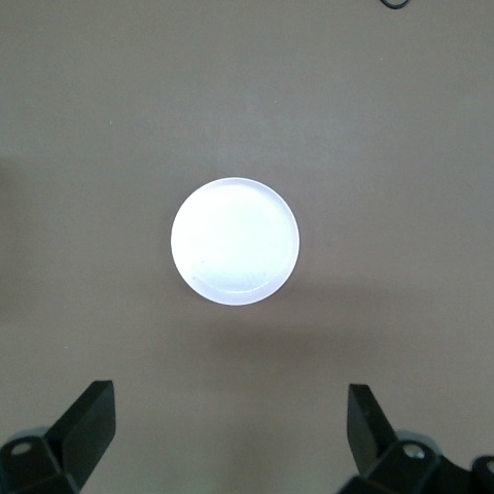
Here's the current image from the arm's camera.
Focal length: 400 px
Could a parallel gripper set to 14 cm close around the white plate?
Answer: no
